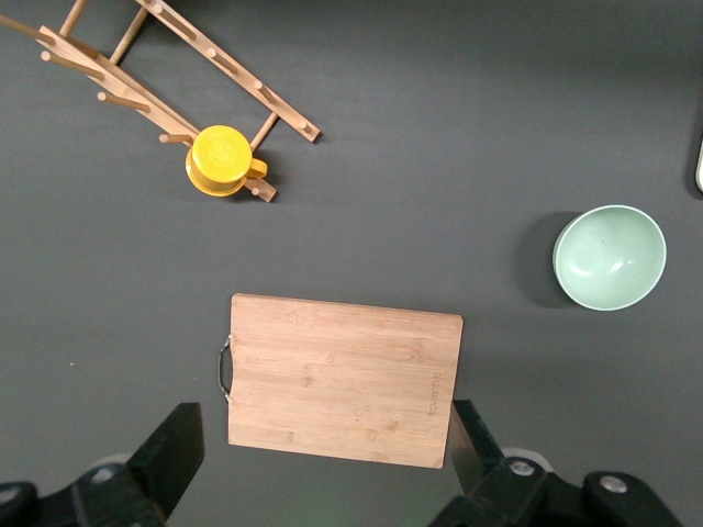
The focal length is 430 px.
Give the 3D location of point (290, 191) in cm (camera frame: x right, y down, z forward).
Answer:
(-8.9, -10.6, 59.1)

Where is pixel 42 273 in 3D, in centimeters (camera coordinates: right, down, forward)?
(-46.9, 0.9, 63.3)

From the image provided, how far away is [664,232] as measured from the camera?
0.57 meters

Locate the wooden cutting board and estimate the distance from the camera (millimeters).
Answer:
(341, 379), 622 millimeters

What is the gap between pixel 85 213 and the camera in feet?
2.01

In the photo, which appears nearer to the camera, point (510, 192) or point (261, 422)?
point (510, 192)

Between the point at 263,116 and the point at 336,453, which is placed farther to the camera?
the point at 336,453

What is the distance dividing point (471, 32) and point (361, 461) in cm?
62.8

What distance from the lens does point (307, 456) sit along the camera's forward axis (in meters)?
0.66

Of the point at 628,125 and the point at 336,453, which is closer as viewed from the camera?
the point at 628,125

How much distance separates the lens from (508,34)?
54.0cm

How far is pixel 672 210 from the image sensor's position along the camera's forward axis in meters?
0.56

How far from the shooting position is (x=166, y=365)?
64.7 centimetres

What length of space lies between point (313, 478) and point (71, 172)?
0.58 meters

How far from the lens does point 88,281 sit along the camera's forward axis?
0.63 metres

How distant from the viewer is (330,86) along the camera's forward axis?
1.849 ft

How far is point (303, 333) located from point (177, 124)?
12.72 inches

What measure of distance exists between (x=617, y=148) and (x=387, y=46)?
33.1cm
